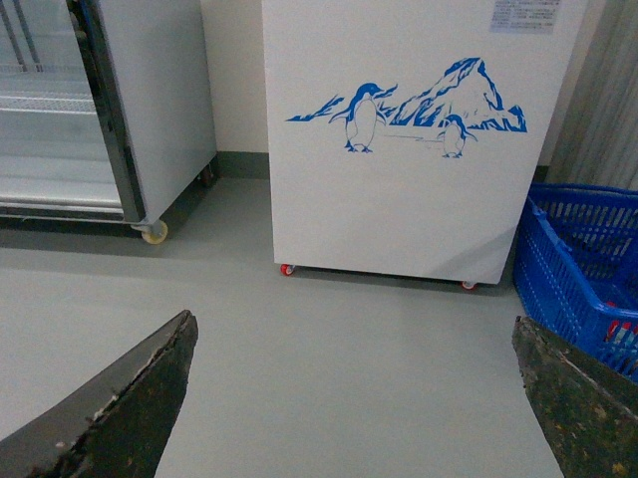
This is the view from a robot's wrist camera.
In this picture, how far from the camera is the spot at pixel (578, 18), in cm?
59.4 cm
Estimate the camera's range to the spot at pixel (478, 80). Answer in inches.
25.7 in
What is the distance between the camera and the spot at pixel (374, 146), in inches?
29.1 in
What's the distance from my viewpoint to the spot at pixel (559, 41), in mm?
610 mm
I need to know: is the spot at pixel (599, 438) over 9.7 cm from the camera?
No
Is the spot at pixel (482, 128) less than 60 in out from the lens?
Yes
